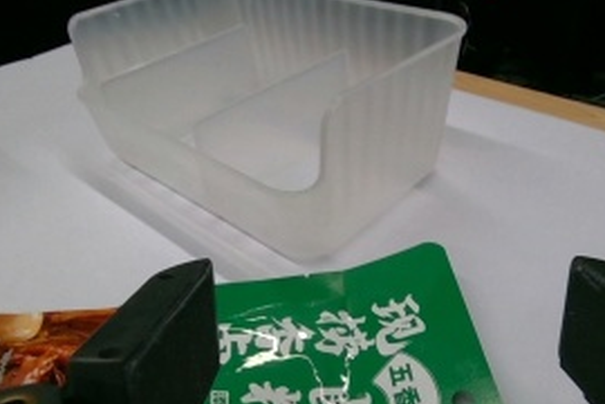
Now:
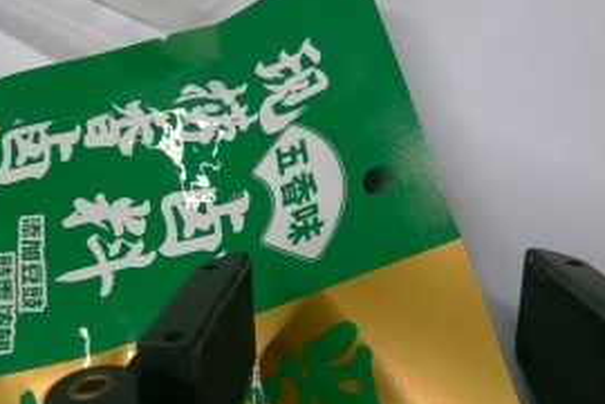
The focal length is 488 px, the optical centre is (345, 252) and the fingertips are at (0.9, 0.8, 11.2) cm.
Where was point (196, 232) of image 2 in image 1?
out of view
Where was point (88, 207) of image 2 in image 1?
[258, 390]
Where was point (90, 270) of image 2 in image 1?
out of view
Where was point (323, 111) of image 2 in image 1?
[422, 346]
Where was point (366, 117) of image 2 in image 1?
[452, 356]
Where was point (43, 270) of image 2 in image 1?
out of view
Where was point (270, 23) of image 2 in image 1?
[381, 278]
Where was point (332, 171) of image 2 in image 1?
[430, 389]
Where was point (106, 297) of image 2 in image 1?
out of view
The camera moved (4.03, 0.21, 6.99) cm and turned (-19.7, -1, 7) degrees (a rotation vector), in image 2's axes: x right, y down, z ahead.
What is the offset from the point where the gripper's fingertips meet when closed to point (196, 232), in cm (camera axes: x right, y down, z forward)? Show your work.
Match in image 1: out of view, so can't triangulate
Depth: about 12.3 cm
Right of the camera = (x - centre x) * depth / focal length = (196 - 345) * 12.3 / 488 = -3.8 cm
Down from the camera = (y - centre y) * depth / focal length = (232 - 252) * 12.3 / 488 = -0.5 cm
From the fingertips = (right, down, depth) - fingertips = (-3.8, -0.5, 12.3) - (0.9, 0.8, 11.2) = (-4.7, -1.3, 1.1) cm
Would the fingertips close on that exact spot? maybe
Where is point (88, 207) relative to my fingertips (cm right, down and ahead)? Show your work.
Match in image 1: (258, 390)
Lens distortion: small
Corrected for the turn = (258, 390) rotated by (19.7, 1, -7) degrees = (277, 228)
Disparity in x = 277 - 88 = 189 px
Pixels from centre = 277 - 345 = -68 px
Depth = (focal length * move right - pixels from centre * move ahead) / disparity = (488 * 4.03 - (-68) * 6.99) / 189 = (1966.64 - (-475.32)) / 189 = 2441.96 / 189 = 12.9 cm
Right of the camera = (x - centre x) * depth / focal length = (88 - 345) * 12.9 / 488 = -6.8 cm
Down from the camera = (y - centre y) * depth / focal length = (207 - 252) * 12.9 / 488 = -1.2 cm
From the fingertips = (right, down, depth) - fingertips = (-6.8, -1.2, 12.9) - (0.9, 0.8, 11.2) = (-7.7, -2.0, 1.7) cm
Would the fingertips close on that exact spot? no
